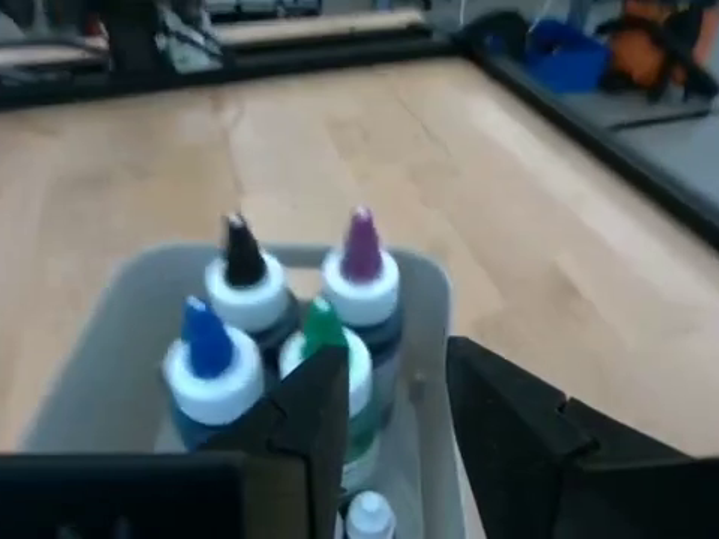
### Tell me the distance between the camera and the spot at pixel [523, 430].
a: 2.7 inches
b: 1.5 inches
a

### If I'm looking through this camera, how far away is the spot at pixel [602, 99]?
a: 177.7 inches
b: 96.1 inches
b

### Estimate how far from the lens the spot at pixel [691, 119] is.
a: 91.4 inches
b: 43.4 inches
a

